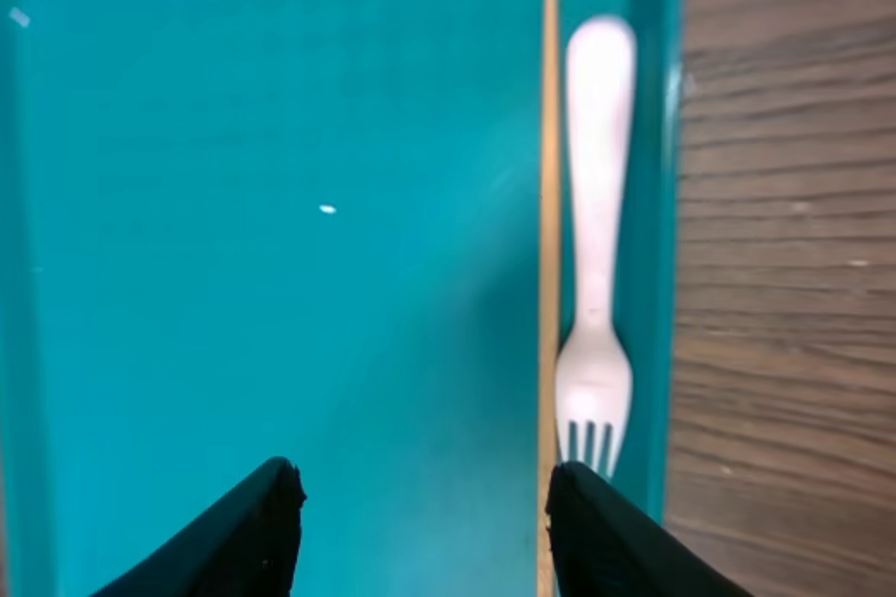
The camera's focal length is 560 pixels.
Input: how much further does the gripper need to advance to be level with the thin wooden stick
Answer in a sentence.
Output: Moving straight along its axis, the tool tip reaches the level of the thin wooden stick after 0.142 m.
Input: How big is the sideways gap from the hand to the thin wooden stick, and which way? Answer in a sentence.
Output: Centering the tool tip on the thin wooden stick calls for a sideways translation of 0.045 m right.
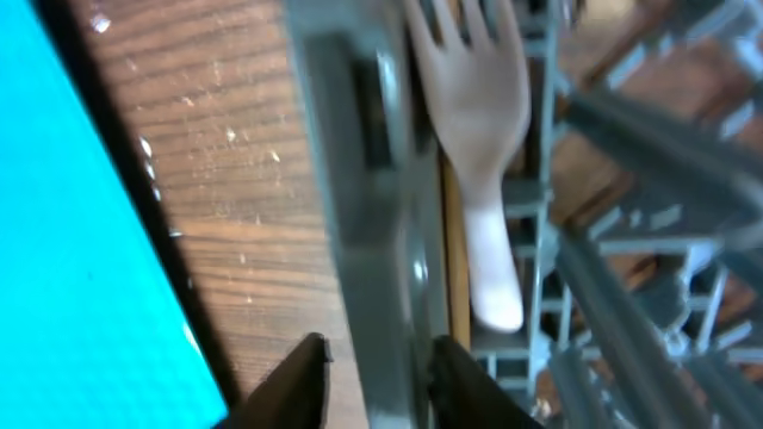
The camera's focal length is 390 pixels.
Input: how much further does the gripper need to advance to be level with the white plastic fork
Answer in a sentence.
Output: Moving straight along its axis, the tool tip reaches the level of the white plastic fork after 0.022 m.
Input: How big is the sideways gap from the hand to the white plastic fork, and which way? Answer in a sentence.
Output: Centering the tool tip on the white plastic fork calls for a sideways translation of 0.022 m right.
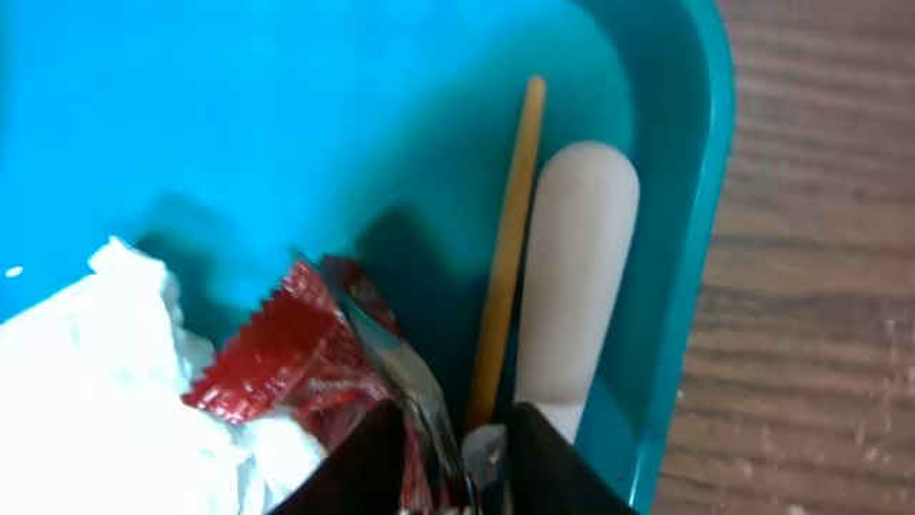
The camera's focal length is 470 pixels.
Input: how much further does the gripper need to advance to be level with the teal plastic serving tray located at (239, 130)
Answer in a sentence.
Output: Moving straight along its axis, the tool tip reaches the level of the teal plastic serving tray after 0.052 m.
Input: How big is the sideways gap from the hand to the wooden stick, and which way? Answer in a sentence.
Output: Centering the tool tip on the wooden stick calls for a sideways translation of 0.012 m right.
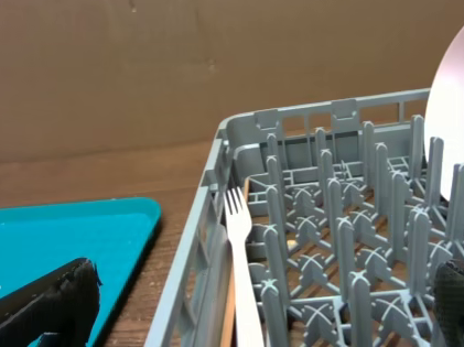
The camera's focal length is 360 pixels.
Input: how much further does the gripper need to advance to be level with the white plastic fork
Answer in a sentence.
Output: Moving straight along its axis, the tool tip reaches the level of the white plastic fork after 0.206 m.
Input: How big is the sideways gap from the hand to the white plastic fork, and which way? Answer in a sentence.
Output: Centering the tool tip on the white plastic fork calls for a sideways translation of 0.027 m left.
